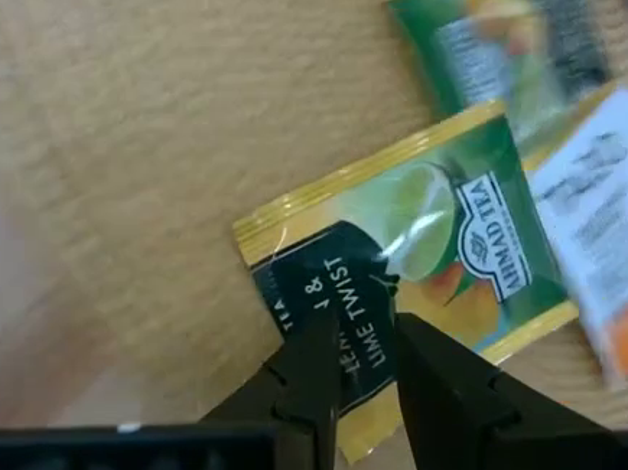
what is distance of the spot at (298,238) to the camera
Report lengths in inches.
Roughly 4.2 inches

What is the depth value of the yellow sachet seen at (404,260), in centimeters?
Roughly 11.7 centimeters

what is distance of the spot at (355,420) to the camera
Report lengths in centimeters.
Roughly 10.9 centimeters

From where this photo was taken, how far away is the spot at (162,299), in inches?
Roughly 3.8 inches

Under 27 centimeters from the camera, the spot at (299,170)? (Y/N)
Y

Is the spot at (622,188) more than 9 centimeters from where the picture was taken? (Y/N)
Y

